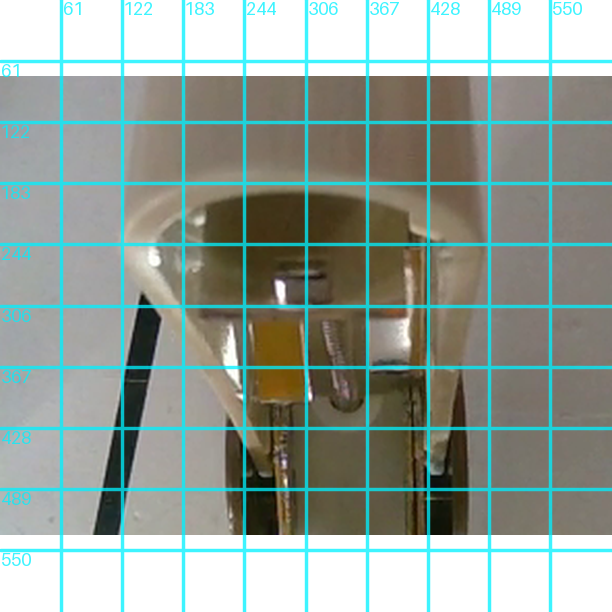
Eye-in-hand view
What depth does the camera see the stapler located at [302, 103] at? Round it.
0.05 m
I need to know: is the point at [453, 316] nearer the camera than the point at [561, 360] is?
yep
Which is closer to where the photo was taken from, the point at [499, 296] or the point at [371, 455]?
the point at [371, 455]
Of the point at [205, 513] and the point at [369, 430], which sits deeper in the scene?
the point at [205, 513]
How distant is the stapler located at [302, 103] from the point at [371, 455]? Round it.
0.05 m
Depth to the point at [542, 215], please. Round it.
0.11 m
